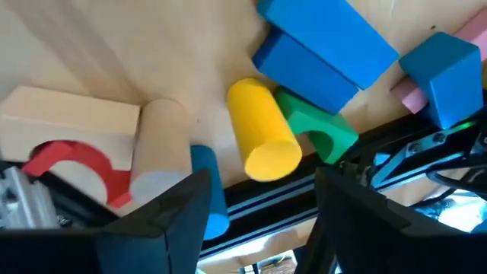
Q1. Does the yellow block near (269, 148) span less than 48 millimetres in width?
A1. Yes

Q2. What displacement of the green block near (333, 136), in camera-frame left/right, up/down and forward/back, would make it coincide with the yellow block near (269, 148)?
A2. Left 50 millimetres, down 6 millimetres and back 46 millimetres

